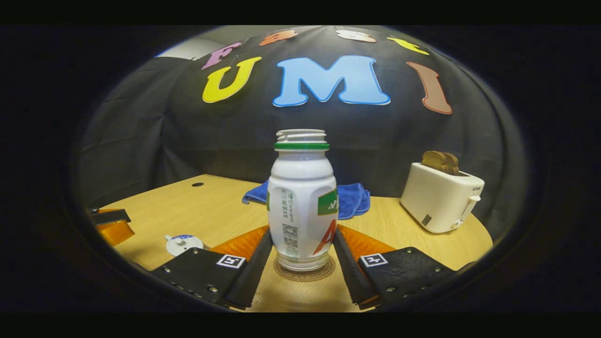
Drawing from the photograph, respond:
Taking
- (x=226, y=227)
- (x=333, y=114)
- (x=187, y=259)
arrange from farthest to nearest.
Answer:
(x=333, y=114), (x=226, y=227), (x=187, y=259)

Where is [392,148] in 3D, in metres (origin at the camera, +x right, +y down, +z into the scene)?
(0.277, -0.115, 0.374)

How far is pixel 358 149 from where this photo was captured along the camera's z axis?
41.3 centimetres

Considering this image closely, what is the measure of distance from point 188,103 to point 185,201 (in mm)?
620

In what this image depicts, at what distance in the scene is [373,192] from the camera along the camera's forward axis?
433 mm

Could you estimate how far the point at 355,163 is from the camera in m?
0.430

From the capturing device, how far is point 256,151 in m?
0.537

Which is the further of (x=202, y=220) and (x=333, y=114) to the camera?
(x=333, y=114)

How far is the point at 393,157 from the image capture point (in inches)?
15.01

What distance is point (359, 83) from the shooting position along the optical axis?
1.112 ft

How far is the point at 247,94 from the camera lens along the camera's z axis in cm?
47.2

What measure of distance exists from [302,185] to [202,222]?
296 millimetres

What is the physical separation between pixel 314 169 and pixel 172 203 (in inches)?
19.49

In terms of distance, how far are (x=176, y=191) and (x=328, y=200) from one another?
0.626 meters

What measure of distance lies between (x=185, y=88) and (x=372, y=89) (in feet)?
3.004

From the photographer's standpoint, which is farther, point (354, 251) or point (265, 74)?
point (265, 74)

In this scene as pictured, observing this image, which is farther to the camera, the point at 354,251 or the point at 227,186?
the point at 227,186

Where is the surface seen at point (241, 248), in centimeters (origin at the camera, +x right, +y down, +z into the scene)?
(-3.9, 5.3, 9.7)

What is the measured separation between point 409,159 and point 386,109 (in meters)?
0.177

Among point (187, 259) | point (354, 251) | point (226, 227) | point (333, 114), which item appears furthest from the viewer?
point (333, 114)

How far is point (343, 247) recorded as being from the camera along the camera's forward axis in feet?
0.329

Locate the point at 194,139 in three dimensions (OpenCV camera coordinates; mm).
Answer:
(-521, -259, 633)

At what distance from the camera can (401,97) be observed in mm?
308
